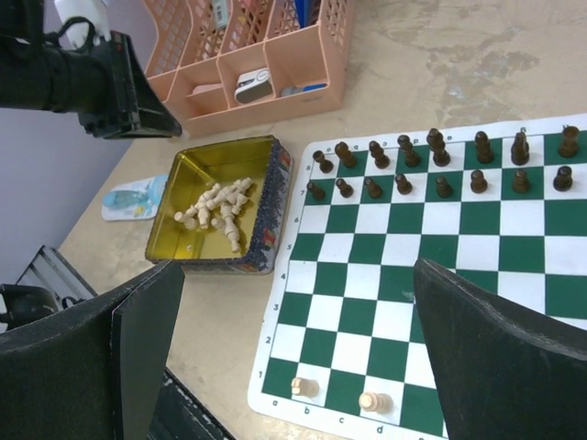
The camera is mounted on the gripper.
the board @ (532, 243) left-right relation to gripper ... right
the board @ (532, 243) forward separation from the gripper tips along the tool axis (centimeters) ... 13.1
